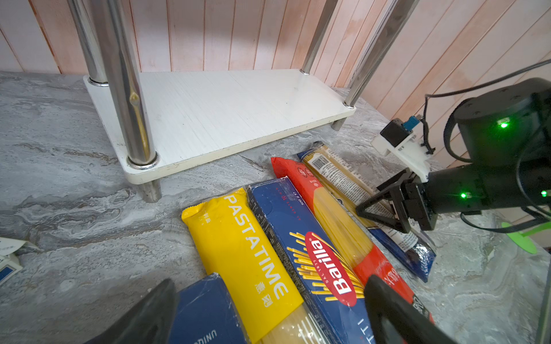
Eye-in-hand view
L/R of the yellow PASTATIME bag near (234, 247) w.r.t. gripper = left
